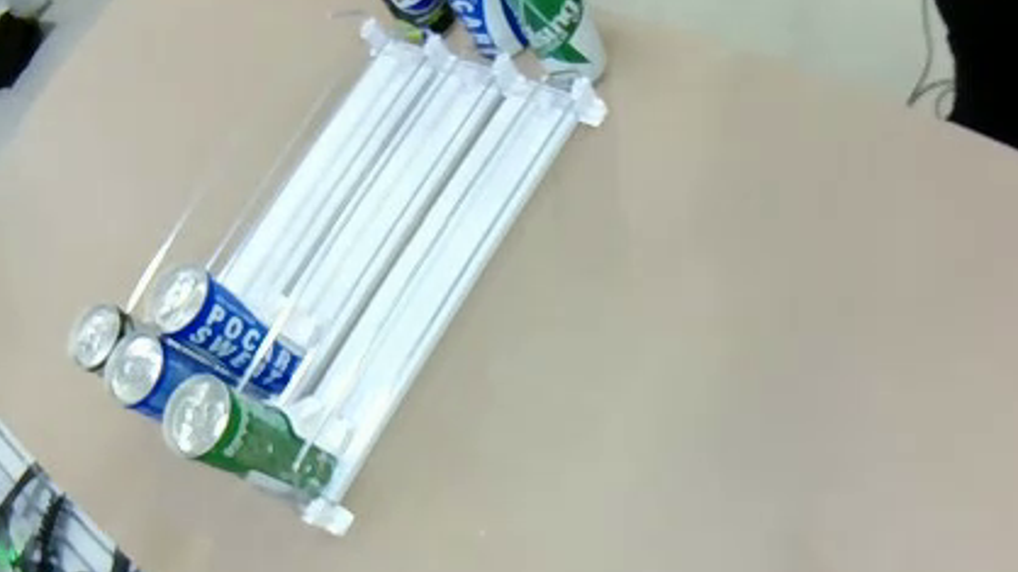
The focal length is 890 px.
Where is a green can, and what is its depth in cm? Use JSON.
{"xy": [220, 429], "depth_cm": 50.8}
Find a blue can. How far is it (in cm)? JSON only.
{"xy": [144, 368], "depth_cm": 54.0}
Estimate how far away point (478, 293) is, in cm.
64.3
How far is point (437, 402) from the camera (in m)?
0.627
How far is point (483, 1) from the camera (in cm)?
64.2
